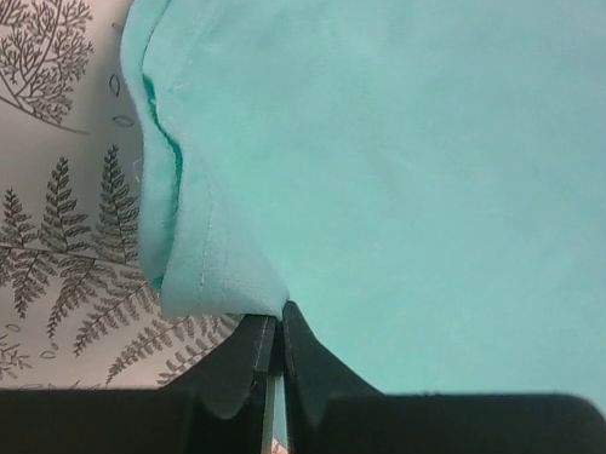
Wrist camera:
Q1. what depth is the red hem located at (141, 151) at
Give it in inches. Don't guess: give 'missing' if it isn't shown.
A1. missing

Q2. How much distance separates the camera from the spot at (432, 323)? Give it in inches.
A2. 9.5 inches

Q3. From the hem located at (199, 268), how far is the spot at (372, 110)? Give it in inches. Don't guess: give 'missing' if it isn't shown.
A3. 4.1 inches

